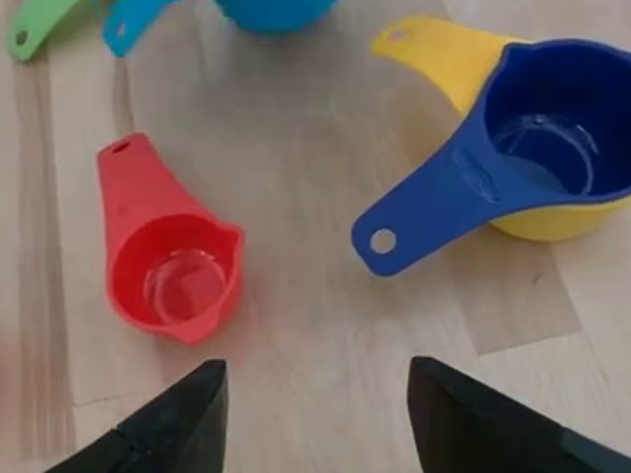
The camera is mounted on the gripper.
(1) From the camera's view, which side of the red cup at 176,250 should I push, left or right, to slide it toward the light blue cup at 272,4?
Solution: Left.
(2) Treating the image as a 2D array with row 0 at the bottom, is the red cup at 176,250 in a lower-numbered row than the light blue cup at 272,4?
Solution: Yes.
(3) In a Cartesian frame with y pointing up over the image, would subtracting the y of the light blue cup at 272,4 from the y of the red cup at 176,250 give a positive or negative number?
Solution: Negative.
